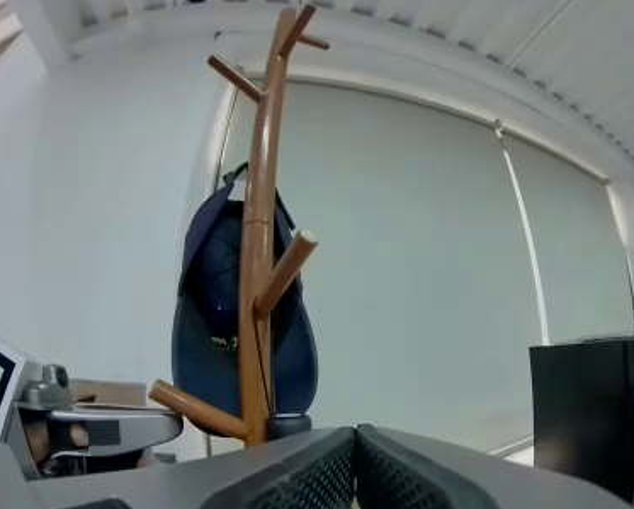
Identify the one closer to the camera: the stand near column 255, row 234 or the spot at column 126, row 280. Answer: Comparing how far the stand near column 255, row 234 and the spot at column 126, row 280 are from the camera, the nearer is the stand near column 255, row 234.
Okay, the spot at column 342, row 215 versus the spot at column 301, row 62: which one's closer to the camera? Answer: Between the spot at column 342, row 215 and the spot at column 301, row 62, the one closer to the camera is the spot at column 342, row 215.
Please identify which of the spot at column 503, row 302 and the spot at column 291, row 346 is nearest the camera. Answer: Of the spot at column 503, row 302 and the spot at column 291, row 346, the one in front from the camera's view is the spot at column 291, row 346.
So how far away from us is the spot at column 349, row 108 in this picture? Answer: The spot at column 349, row 108 appears at a camera distance of 139.0 centimetres.
